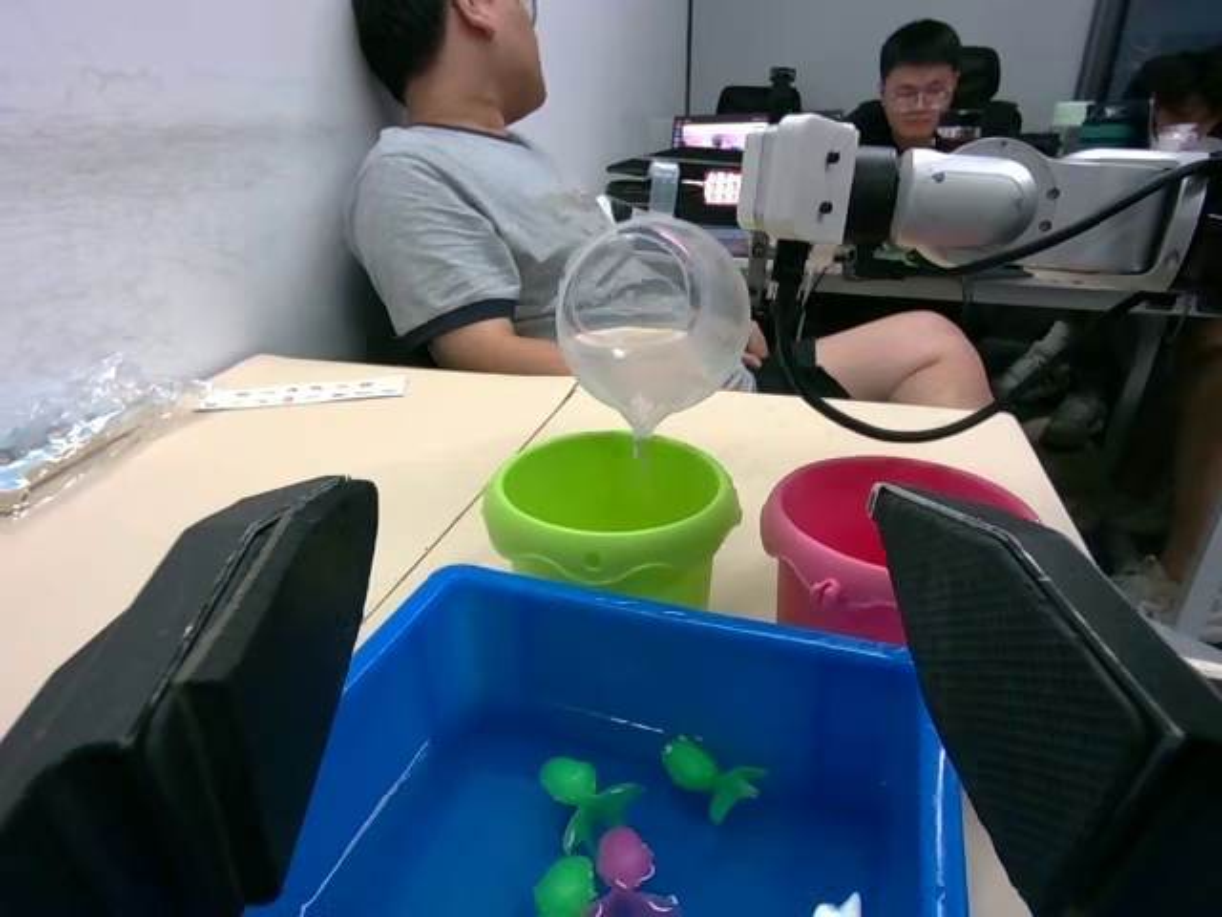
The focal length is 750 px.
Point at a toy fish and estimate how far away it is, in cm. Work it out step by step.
Location: (690, 765)
Endpoints: (665, 765), (744, 798)
Span in pixels = √((744 − 665)² + (798 − 765)²) = 86 px
True span ≈ 3.2 cm
Depth = focal length × true span ÷ span in pixels = 750 × 3.2 ÷ 86 = 27.9 cm
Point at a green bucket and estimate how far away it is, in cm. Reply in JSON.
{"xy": [583, 511], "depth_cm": 40.5}
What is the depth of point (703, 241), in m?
0.36
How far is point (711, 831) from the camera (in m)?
0.27
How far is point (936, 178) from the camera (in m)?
0.34
